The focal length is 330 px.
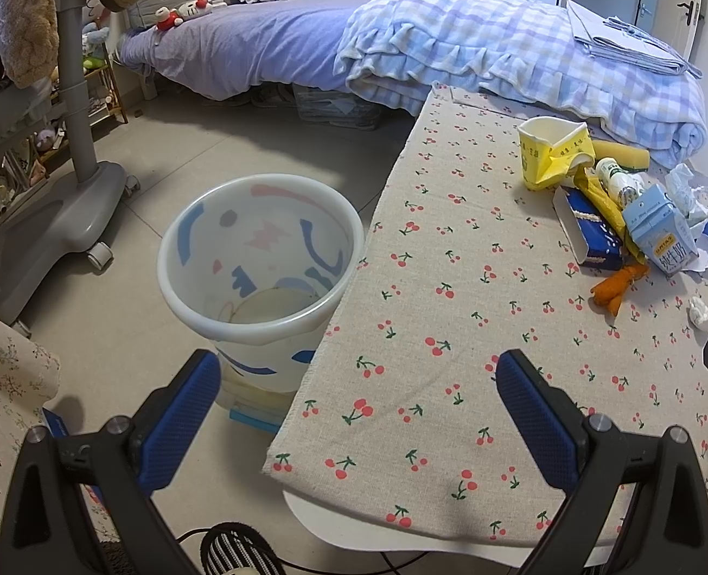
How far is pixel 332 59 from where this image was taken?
62.2cm

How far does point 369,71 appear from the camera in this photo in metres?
0.515

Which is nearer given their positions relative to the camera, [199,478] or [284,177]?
[284,177]

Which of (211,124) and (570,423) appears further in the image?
(211,124)

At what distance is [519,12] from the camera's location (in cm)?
37.9

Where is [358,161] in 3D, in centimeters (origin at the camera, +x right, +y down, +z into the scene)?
(1.3, -34.6, 87.2)

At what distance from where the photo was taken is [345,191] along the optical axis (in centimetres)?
79.1

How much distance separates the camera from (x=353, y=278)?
0.246 m

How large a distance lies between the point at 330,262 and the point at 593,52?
52.2 centimetres

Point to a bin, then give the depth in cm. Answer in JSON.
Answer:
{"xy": [263, 277], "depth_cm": 43.7}

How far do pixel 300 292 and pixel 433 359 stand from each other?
0.284 meters

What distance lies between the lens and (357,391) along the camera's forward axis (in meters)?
0.193

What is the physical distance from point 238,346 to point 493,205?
0.265 m

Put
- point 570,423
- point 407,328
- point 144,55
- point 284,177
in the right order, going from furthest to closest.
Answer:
point 144,55 > point 284,177 > point 407,328 > point 570,423

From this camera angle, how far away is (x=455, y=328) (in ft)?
0.717

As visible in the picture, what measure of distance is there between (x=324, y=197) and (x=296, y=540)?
45.4cm

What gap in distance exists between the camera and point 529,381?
3.41 inches

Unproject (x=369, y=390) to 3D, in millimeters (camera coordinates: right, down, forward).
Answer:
(9, 62, 193)
